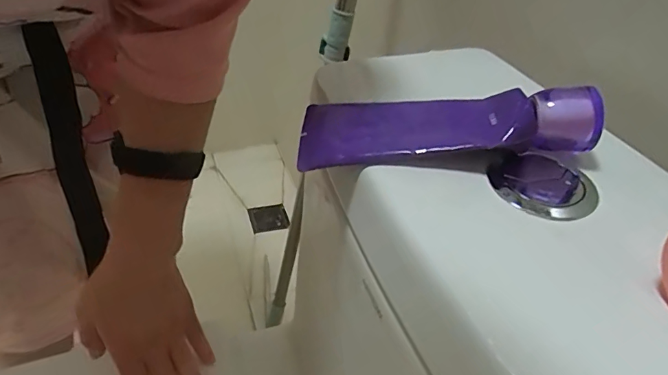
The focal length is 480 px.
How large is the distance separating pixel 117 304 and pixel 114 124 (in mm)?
219

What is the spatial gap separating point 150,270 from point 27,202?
197 mm

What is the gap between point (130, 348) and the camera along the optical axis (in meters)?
0.41

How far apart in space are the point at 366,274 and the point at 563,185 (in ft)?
0.38

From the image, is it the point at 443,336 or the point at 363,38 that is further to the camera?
the point at 363,38

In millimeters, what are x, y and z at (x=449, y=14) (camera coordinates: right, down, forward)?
(133, -200, 549)

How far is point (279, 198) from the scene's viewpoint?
1449mm

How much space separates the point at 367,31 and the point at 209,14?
14.92 inches

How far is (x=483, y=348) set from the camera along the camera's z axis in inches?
7.13

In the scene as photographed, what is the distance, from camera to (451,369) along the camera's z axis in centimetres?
19.5

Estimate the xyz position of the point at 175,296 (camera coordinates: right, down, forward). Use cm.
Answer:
(-14.2, 9.8, 42.5)

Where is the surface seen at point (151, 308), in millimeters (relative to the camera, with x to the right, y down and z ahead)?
(-159, 105, 413)

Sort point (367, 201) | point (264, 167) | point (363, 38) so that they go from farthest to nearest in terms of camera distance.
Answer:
1. point (264, 167)
2. point (363, 38)
3. point (367, 201)

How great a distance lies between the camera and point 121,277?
40.4 cm

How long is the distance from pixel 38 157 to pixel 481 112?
18.31 inches

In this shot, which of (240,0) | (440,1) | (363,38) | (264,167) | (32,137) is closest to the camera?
(240,0)

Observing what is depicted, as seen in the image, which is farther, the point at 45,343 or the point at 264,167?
the point at 264,167

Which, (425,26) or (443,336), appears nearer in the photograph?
(443,336)

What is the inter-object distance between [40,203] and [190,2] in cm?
30.8

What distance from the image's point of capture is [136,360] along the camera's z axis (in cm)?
40.8

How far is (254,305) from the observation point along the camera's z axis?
1.08m

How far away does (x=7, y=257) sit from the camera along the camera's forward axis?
1.615 feet

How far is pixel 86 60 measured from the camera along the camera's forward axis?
517 millimetres
